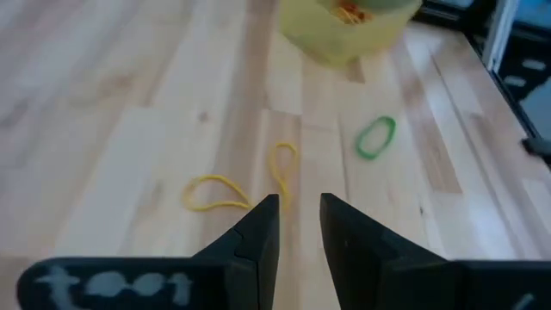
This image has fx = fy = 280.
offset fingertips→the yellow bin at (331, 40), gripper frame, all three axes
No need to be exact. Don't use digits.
Six centimetres to the right, eight centimetres up, twenty-seven centimetres forward
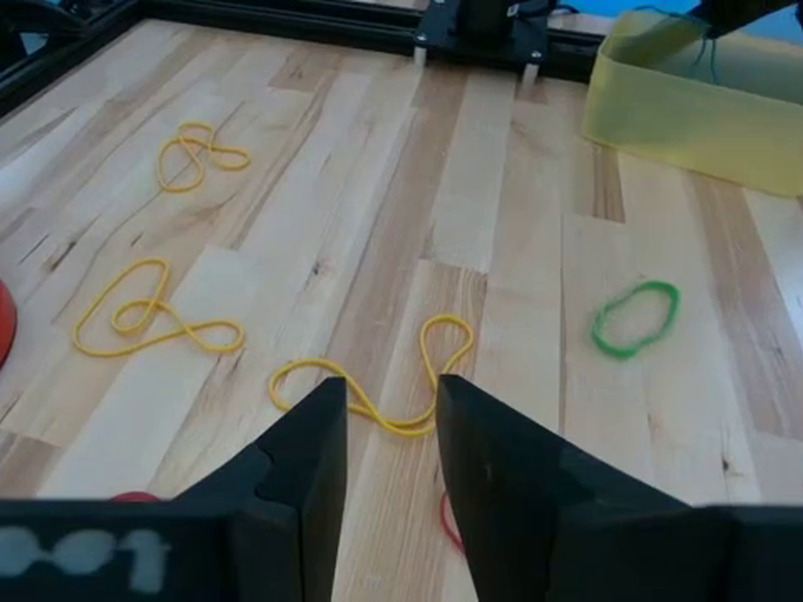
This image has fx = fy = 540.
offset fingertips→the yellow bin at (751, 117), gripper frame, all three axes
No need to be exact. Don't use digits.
Twenty-eight centimetres to the right, five centimetres up, thirty-one centimetres forward
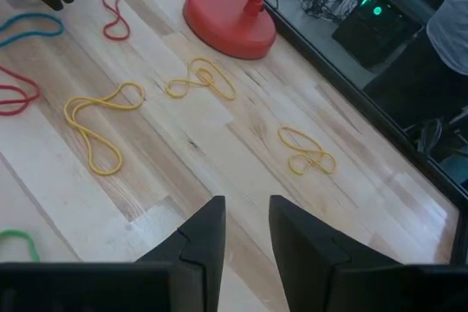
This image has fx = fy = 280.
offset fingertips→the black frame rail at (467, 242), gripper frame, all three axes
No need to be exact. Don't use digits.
Thirty-three centimetres to the right, nineteen centimetres down, twenty-two centimetres forward
